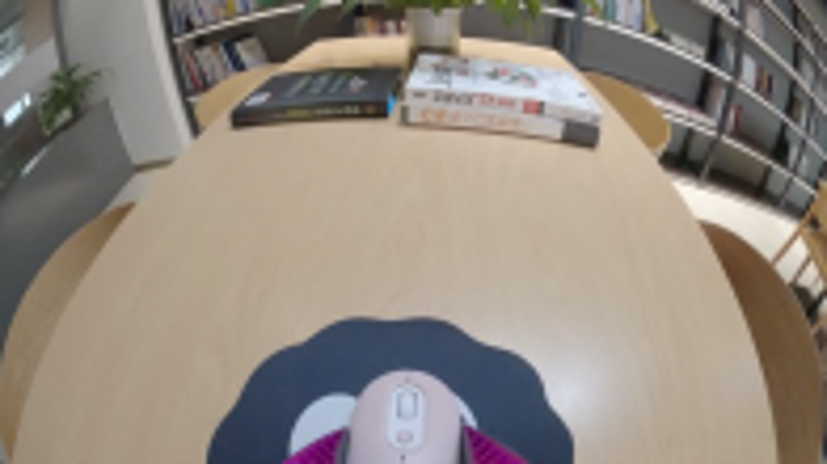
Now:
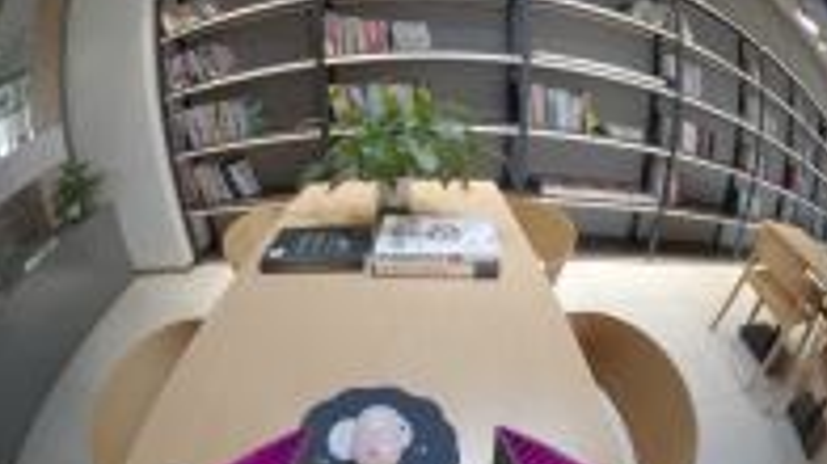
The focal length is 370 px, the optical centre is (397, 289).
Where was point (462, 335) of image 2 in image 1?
[561, 226]
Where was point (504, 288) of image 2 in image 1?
[607, 166]
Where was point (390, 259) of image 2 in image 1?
[430, 98]
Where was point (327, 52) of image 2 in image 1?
out of view
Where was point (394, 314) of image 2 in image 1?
[438, 180]
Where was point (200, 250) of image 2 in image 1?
hidden
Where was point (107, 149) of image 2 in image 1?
[102, 47]
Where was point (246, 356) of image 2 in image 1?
[176, 252]
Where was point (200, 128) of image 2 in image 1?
[202, 8]
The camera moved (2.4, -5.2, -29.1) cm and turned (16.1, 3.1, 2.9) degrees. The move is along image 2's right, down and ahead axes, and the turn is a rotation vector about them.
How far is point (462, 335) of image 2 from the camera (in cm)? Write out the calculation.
Same point in image 1: (561, 226)
Lens distortion: too large to triangulate
Depth by eye: about 62.3 cm
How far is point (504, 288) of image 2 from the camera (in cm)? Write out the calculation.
Same point in image 1: (607, 166)
Lens distortion: too large to triangulate
Depth by eye: about 73.3 cm
